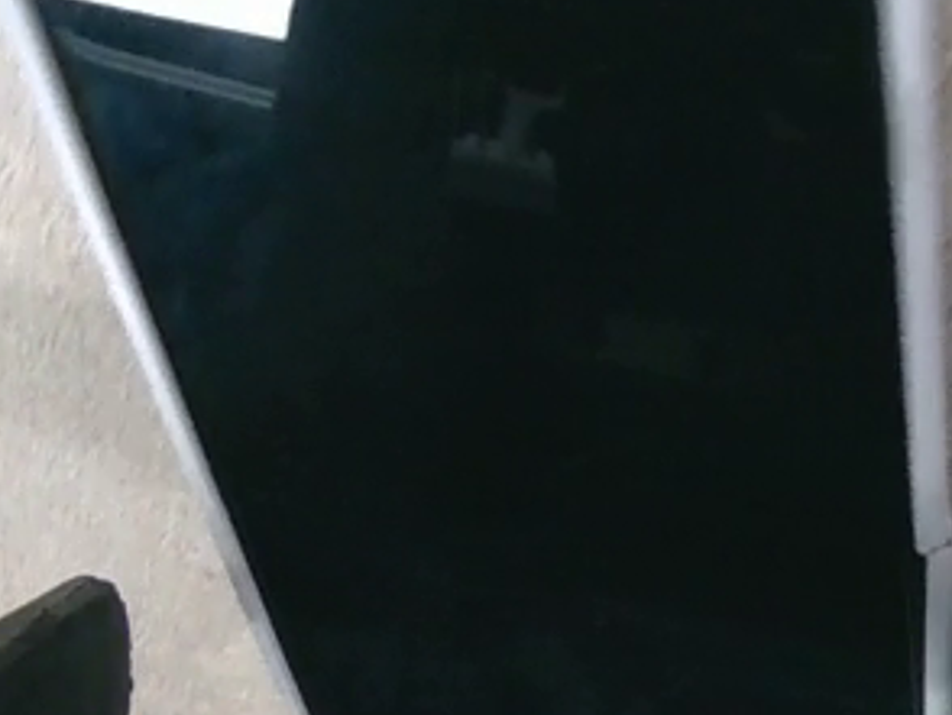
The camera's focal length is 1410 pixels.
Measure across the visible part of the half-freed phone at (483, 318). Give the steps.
Actual size ≈ 8.0 cm
Edge pixels: (135, 335), (938, 296)
Size in the image = √((938 - 135)² + (335 - 296)²) = 804 px
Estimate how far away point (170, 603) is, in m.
0.175
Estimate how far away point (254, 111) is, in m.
0.128
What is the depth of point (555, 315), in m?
0.133
